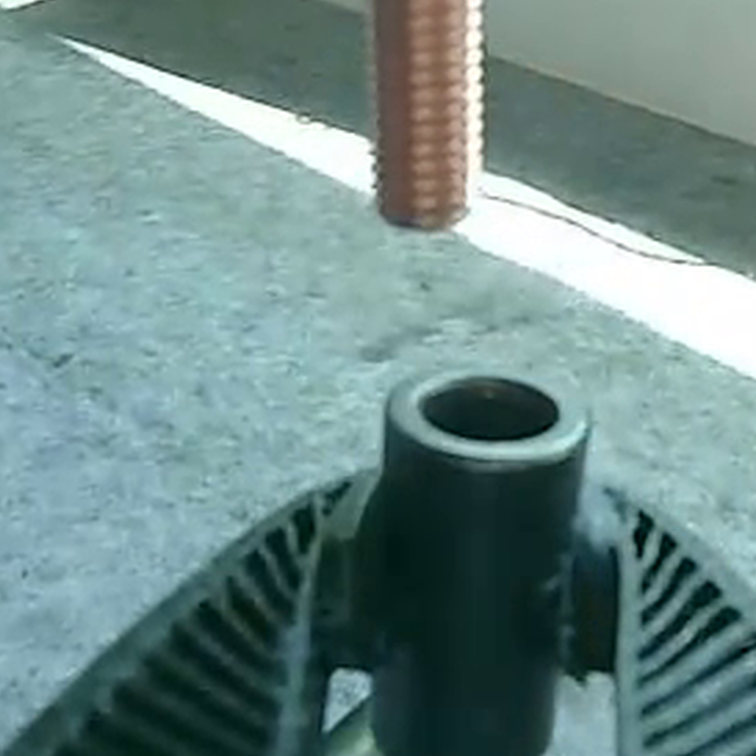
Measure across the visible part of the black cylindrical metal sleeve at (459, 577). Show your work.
Real span ≈ 1.9 cm
Endpoints: (363, 566), (567, 591)
Span in pixels = √((567 - 363)² + (591 - 566)²) = 206 px
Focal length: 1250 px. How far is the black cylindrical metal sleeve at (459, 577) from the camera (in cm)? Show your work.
Distance from the camera = focal length · real span / span in pixels = 1250 · 1.9 / 206 = 11.5 cm
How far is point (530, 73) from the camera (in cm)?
60.1
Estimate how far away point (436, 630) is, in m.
0.116
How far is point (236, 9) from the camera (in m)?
0.660
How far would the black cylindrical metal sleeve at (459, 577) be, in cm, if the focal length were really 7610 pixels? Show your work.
Distance from the camera = focal length · real span / span in pixels = 7610 · 1.9 / 206 = 70.2 cm
